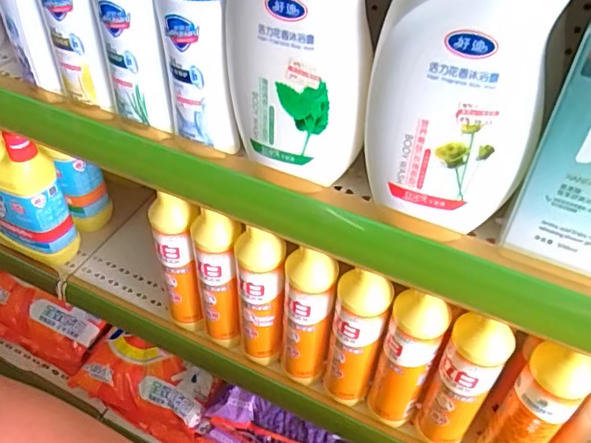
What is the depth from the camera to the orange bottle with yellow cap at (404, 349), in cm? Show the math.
Opposite edges: (428, 293), (385, 424)
Actual size across the line of sight ≈ 14.0 cm
Size in the image = √((428 − 385)² + (424 − 293)²) = 138 px
Focal length ≈ 560 px
Depth = focal length × actual size / size in the image = 560 × 14.0 / 138 = 56.8 cm
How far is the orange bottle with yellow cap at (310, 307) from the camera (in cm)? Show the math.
Opposite edges: (312, 249), (307, 385)
Actual size across the line of sight ≈ 14.9 cm
Size in the image = √((312 − 307)² + (385 − 249)²) = 136 px
Depth = focal length × actual size / size in the image = 560 × 14.9 / 136 = 61.4 cm
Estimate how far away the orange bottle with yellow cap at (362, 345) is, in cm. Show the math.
Opposite edges: (373, 273), (336, 401)
Actual size across the line of sight ≈ 14.1 cm
Size in the image = √((373 − 336)² + (401 − 273)²) = 133 px
Depth = focal length × actual size / size in the image = 560 × 14.1 / 133 = 59.4 cm
